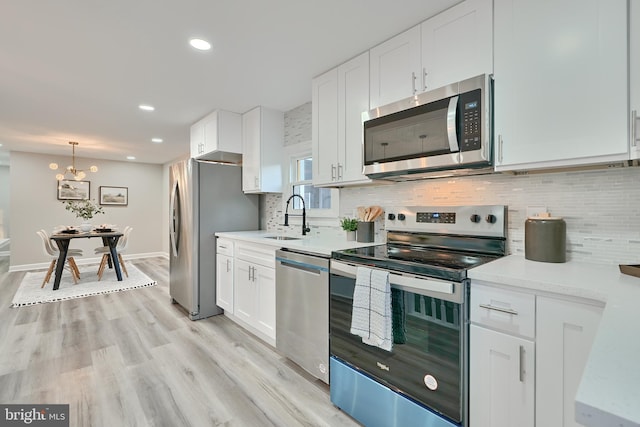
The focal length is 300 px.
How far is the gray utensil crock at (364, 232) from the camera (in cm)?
239.8
